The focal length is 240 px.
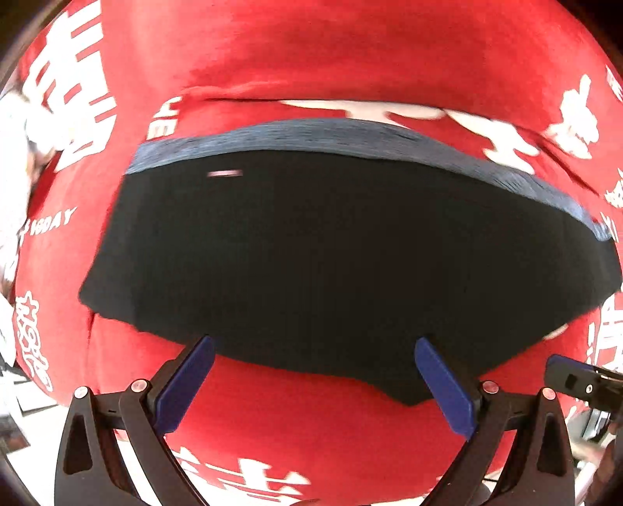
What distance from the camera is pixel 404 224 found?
0.538 ft

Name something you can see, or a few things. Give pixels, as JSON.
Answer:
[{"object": "red cloth", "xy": [311, 54]}]

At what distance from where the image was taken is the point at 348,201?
0.553 feet

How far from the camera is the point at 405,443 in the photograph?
0.138 metres

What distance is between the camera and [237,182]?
17.7 centimetres

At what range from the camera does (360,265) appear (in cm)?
16.0

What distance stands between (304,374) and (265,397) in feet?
0.108

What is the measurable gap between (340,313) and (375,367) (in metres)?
0.045

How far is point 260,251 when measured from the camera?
16.6 centimetres

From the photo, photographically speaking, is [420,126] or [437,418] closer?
[437,418]

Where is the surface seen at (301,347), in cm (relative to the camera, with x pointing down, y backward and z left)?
(5.5, -15.4, 0.7)

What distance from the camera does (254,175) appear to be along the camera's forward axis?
177 millimetres

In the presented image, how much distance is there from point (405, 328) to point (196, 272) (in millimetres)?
156

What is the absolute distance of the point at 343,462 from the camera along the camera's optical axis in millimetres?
137

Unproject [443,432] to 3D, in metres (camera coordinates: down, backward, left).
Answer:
(0.134, -0.136, -0.105)

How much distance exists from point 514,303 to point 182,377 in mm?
231
